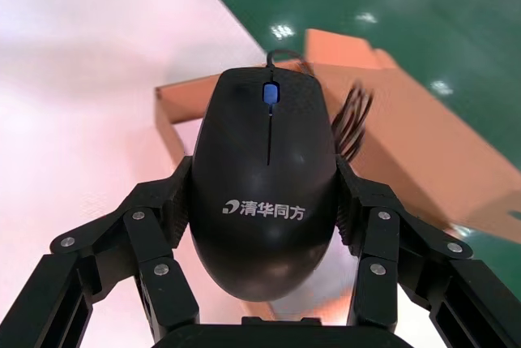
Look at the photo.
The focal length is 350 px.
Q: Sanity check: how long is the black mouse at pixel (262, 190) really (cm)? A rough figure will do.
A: 9cm.
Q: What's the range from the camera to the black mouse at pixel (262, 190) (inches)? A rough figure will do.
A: 5in.
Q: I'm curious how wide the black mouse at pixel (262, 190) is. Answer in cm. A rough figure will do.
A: 6cm.
